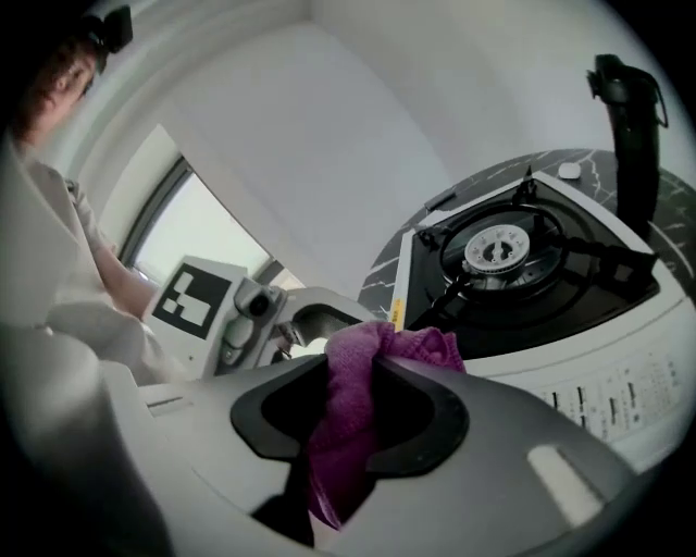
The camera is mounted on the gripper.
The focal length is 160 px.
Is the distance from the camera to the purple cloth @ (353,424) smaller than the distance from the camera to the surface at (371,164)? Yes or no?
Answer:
yes
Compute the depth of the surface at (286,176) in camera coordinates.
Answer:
about 57.4 cm
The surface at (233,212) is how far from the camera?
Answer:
about 53.2 cm
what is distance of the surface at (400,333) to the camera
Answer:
about 10.2 cm
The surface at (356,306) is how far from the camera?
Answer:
about 15.4 cm
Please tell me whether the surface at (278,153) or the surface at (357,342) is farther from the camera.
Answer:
the surface at (278,153)
